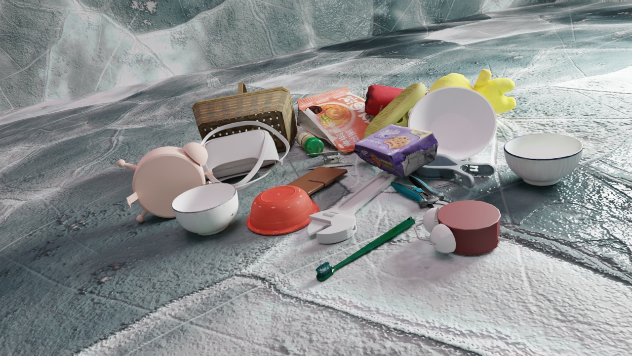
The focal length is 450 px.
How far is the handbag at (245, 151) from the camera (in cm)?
98.5
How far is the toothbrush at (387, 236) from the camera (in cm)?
65.7
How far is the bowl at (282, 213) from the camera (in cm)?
79.3
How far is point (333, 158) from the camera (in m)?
0.962
